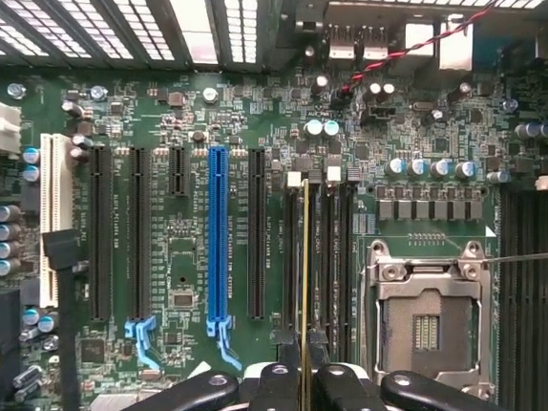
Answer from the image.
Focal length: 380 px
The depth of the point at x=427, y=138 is 8.4 in.
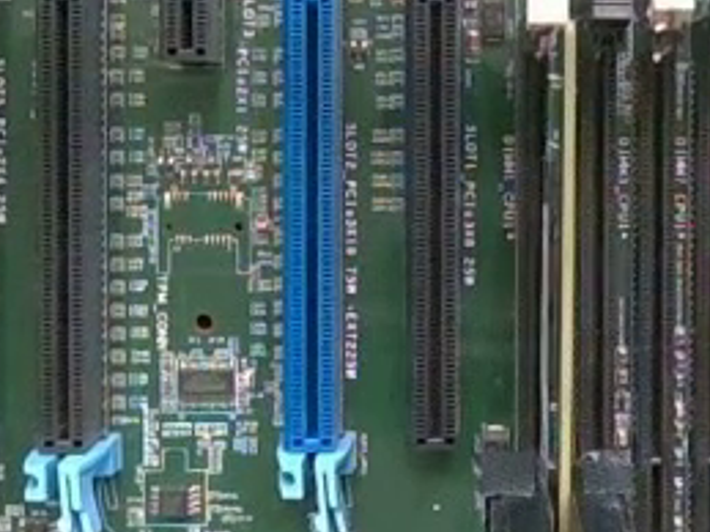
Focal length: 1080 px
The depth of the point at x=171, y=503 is 7.9 in.
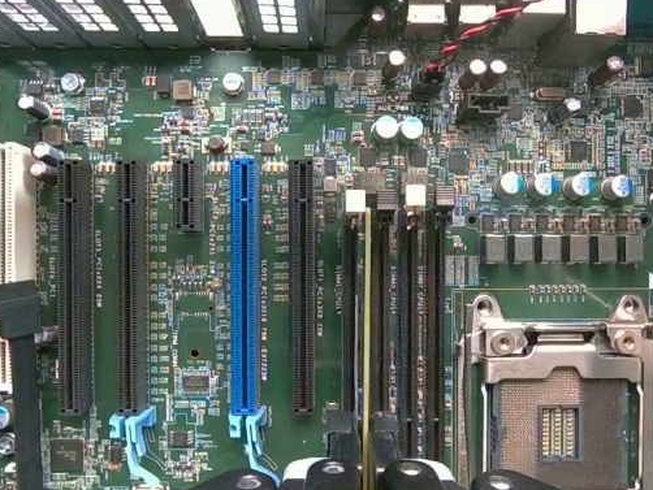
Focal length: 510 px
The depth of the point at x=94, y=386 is 7.4 in.
